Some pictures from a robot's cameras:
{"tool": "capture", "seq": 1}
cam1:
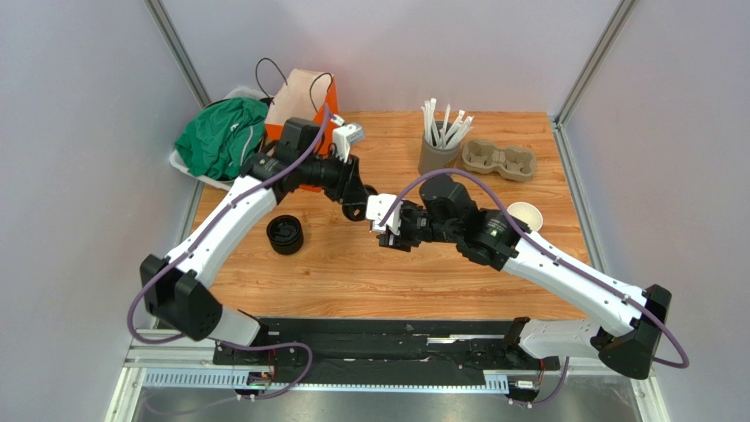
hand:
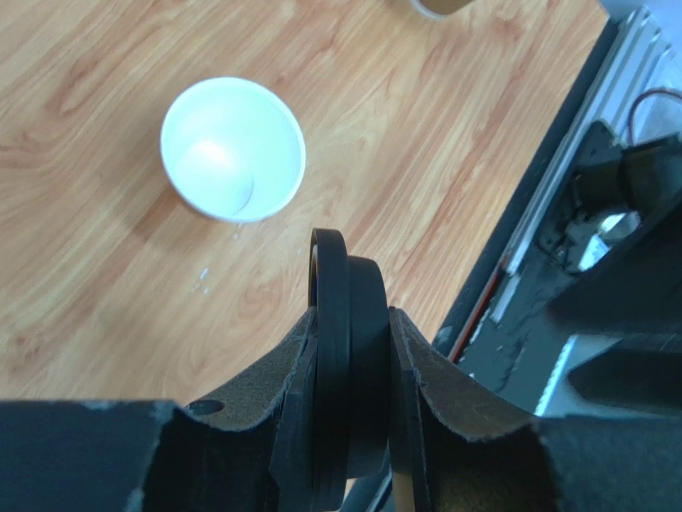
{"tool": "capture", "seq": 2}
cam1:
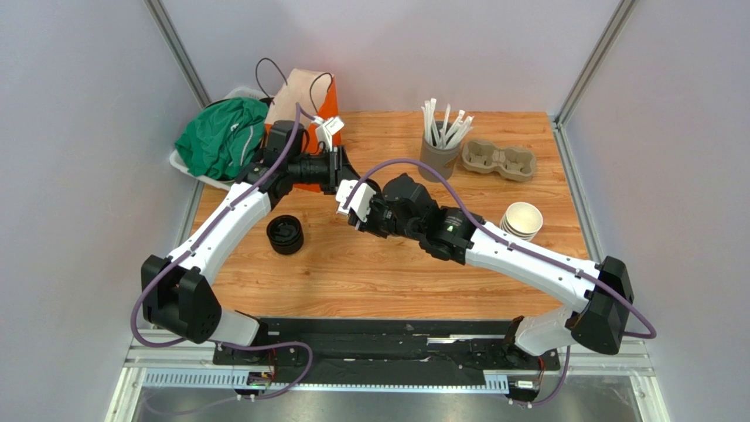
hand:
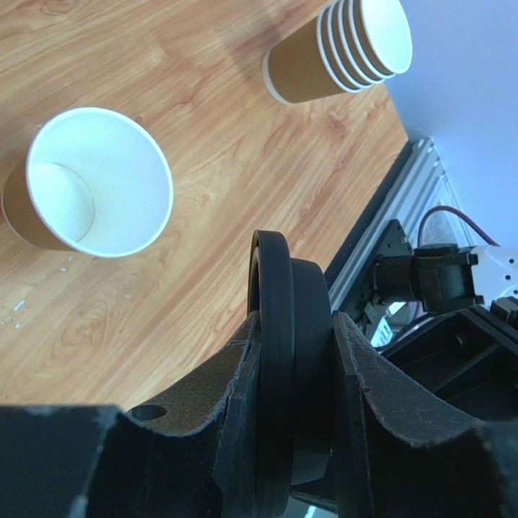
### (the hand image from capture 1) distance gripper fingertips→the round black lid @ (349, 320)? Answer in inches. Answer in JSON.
{"value_in": 1.1}

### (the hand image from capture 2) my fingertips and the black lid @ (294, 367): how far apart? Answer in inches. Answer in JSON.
{"value_in": 1.3}

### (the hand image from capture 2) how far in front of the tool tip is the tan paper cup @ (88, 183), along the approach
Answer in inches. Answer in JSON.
{"value_in": 7.3}

